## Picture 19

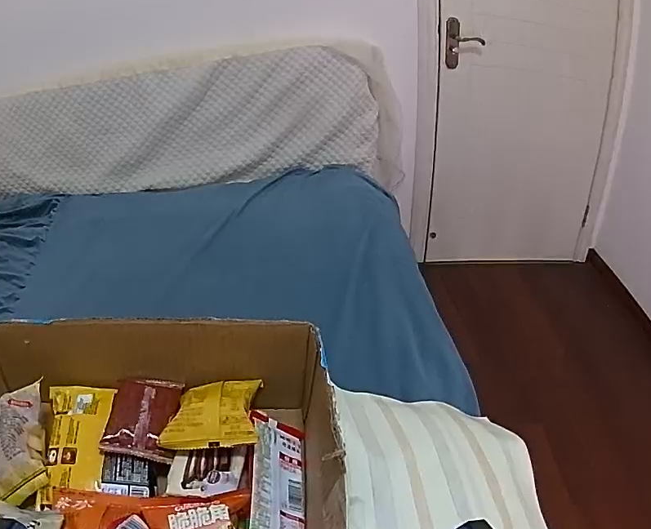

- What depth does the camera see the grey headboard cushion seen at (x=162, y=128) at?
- 1.56 m
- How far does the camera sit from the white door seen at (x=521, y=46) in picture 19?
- 1.59 m
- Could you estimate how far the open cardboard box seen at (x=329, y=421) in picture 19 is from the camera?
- 0.36 m
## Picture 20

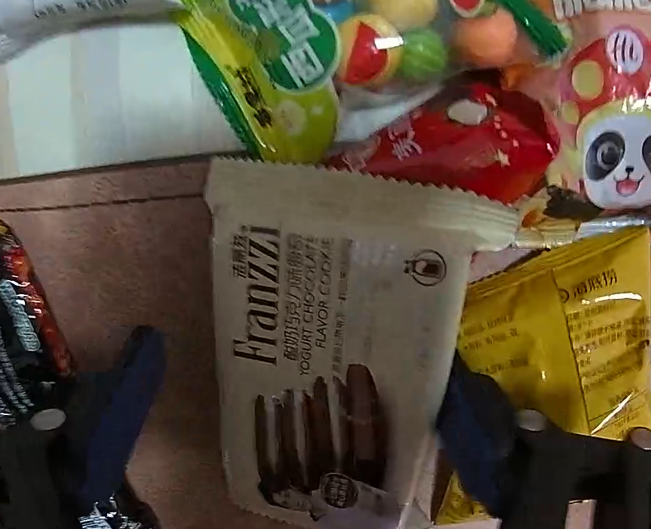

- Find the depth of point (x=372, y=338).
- 0.08 m
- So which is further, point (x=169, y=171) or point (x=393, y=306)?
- Point (x=169, y=171)
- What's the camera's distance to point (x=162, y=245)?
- 0.14 m
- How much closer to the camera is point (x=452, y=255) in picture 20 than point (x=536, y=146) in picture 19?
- 1.76 m
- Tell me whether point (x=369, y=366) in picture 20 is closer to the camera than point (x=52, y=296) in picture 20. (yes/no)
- Yes
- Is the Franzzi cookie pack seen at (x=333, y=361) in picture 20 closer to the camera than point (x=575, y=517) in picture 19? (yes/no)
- Yes
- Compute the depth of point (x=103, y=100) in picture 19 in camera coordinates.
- 1.48 m
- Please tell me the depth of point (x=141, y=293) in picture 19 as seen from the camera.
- 1.18 m
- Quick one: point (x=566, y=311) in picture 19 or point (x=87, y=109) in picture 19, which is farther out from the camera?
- Point (x=566, y=311) in picture 19
